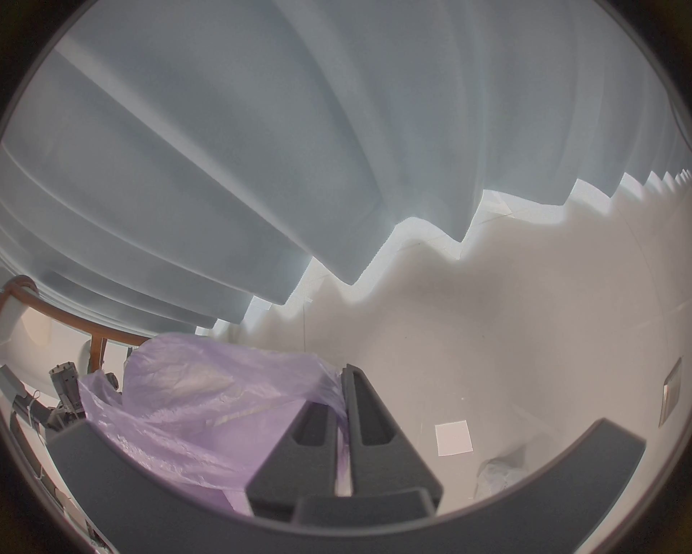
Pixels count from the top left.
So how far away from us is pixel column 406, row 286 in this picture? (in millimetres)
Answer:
343
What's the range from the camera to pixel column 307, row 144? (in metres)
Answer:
0.176
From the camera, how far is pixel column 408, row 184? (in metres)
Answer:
0.261
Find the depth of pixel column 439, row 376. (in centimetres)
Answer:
26.0
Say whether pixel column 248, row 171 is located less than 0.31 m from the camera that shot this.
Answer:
Yes
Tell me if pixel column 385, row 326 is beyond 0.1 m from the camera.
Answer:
Yes
